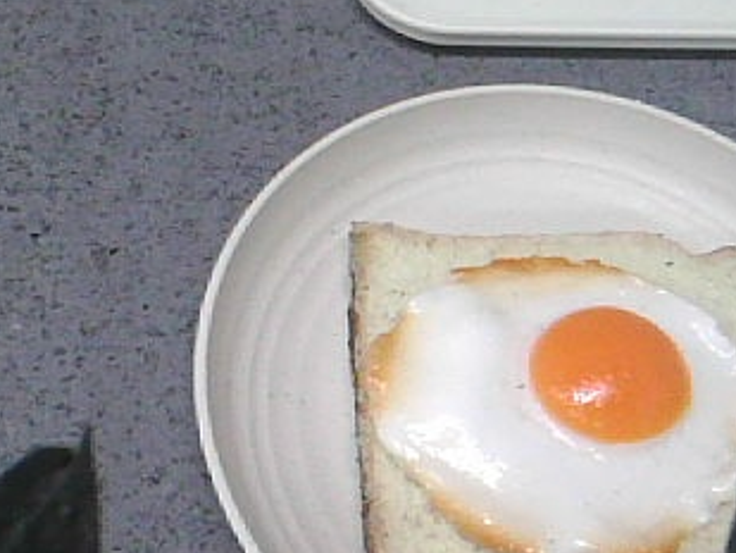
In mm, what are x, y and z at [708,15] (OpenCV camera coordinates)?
(126, -96, 426)

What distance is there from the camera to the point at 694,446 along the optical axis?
300mm

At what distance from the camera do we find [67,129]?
0.369 meters

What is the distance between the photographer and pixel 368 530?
289 mm

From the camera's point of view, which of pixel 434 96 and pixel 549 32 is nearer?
pixel 434 96

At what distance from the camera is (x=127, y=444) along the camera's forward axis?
12.26 inches

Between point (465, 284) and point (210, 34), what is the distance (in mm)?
141

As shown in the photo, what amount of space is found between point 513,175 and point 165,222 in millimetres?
109

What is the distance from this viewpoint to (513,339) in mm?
310

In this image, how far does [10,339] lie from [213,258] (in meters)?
0.061

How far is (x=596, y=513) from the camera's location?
288 mm

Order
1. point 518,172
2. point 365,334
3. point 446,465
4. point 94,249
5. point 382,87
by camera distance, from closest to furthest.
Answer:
point 446,465 → point 365,334 → point 94,249 → point 518,172 → point 382,87

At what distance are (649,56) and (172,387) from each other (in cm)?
20.9

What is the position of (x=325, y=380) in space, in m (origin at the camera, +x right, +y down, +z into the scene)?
(-0.012, 0.029, 0.325)

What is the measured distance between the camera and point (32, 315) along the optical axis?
0.330 metres

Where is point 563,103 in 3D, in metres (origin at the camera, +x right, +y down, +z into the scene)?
(0.061, -0.054, 0.363)

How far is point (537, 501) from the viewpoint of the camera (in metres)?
0.288

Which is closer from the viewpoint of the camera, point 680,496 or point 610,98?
point 680,496

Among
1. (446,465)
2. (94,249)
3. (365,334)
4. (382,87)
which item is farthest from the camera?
(382,87)

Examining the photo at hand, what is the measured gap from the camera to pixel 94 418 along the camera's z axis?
0.315 metres

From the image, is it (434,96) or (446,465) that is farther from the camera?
(434,96)

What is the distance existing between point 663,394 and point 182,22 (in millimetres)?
207
